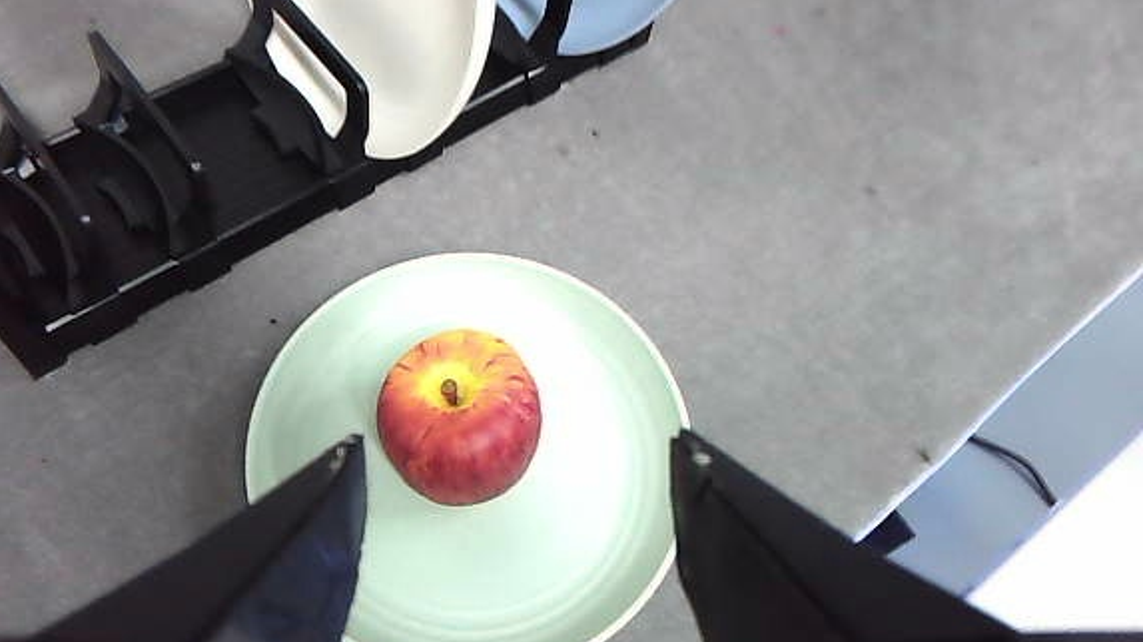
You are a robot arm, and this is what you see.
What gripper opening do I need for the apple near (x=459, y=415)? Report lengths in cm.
6.8 cm

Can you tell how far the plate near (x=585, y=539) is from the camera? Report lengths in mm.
407 mm

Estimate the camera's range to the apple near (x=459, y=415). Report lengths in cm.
36.4 cm

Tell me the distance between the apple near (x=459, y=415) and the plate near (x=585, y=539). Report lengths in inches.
3.6 in

